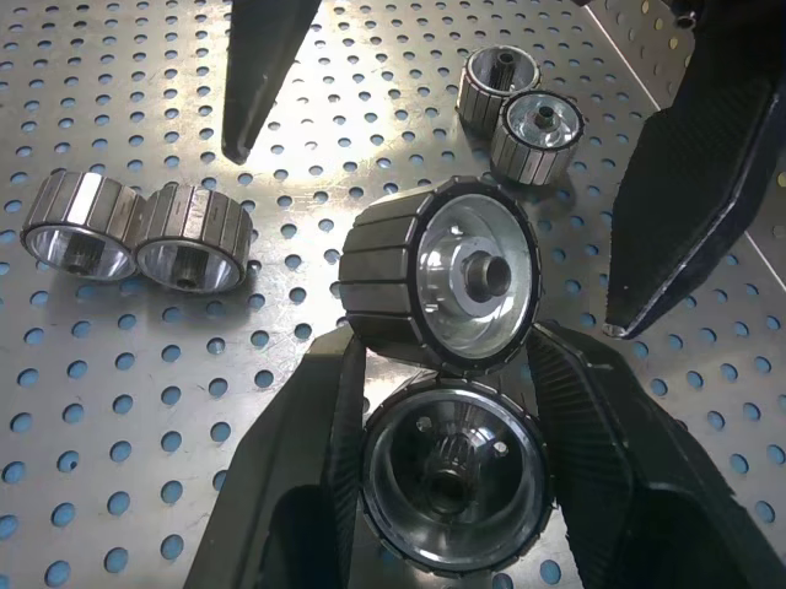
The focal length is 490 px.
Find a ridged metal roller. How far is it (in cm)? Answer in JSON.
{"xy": [77, 230], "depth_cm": 14.6}
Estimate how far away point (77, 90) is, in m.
0.22
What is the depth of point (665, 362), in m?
0.17
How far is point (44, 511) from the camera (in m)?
0.13
